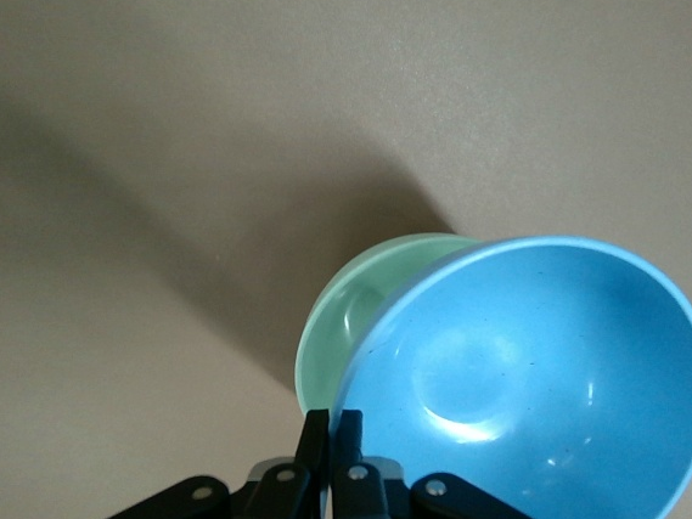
[request] Can you tell how far the blue bowl at (543, 388) is from the camera?
[reply] Around 0.187 m.
[request] Give the depth of the green bowl at (342, 321) relative to the camera.
[reply] Maybe 0.262 m.
[request] What's the 3D distance the blue bowl at (543, 388) to the green bowl at (342, 321)?
[reply] Around 0.112 m.
[request] Which one is less deep in the scene, the spot at pixel (74, 238) or the spot at pixel (590, 488)?
[reply] The spot at pixel (590, 488) sits closer.
[request] Tell me how far into the scene the spot at pixel (263, 116) sits, measured from the camera.
[reply] It's about 0.232 m away.
